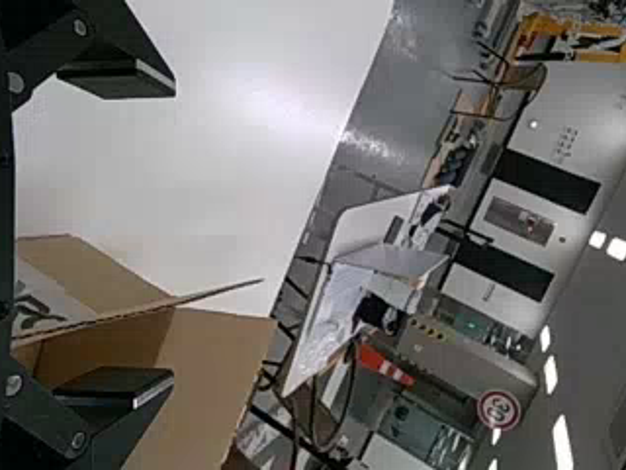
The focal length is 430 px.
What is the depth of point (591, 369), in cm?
537.3
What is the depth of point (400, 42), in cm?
265.7
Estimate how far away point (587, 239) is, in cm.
935.8
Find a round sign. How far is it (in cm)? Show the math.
Position in the image: (497, 406)
Endpoints: (478, 410), (519, 410)
Span in pixels = 519 − 478 = 41 px
True span ≈ 43.8 cm
Distance = focal length × true span ÷ span in pixels = 430 × 43.8 ÷ 41 = 459.4 cm
